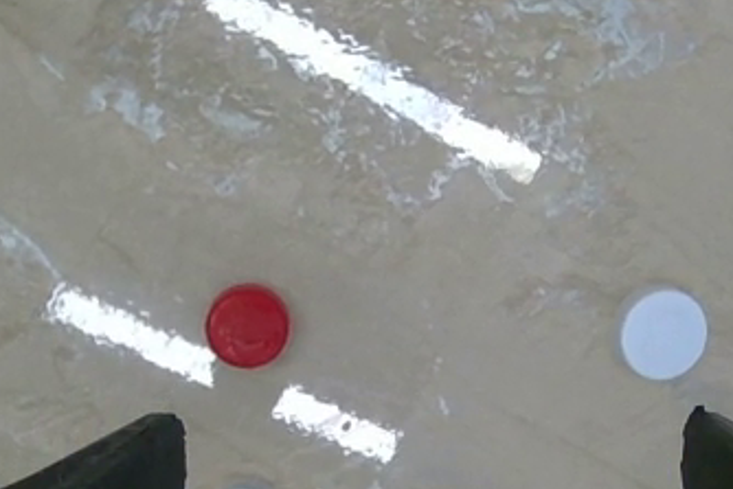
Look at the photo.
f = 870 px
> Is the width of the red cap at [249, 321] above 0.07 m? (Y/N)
N
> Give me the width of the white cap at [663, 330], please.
approximately 0.037 m
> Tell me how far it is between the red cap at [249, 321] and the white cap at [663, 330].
approximately 0.168 m
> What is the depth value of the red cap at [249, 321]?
approximately 0.331 m
